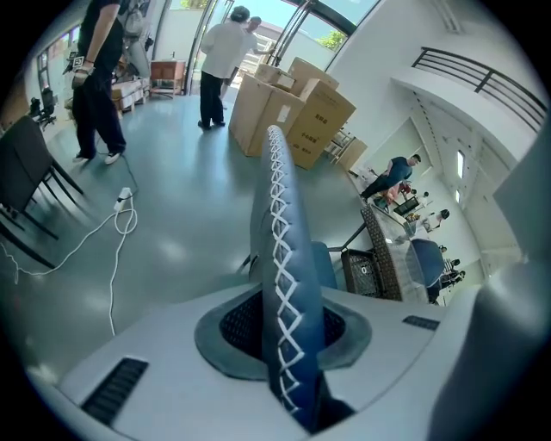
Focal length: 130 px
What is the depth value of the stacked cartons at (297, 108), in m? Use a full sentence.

The camera is separated from the stacked cartons at (297, 108) by 1.17 meters.

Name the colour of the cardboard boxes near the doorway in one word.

Brown

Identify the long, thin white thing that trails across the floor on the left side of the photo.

It is a white electrical cable.

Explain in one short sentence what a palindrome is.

A palindrome is a word or phrase that reads the same forwards and backwards.

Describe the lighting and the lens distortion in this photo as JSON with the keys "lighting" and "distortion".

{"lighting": "bright daylight from the windows and doorway", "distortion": "strong fisheye curvature with dark corners"}

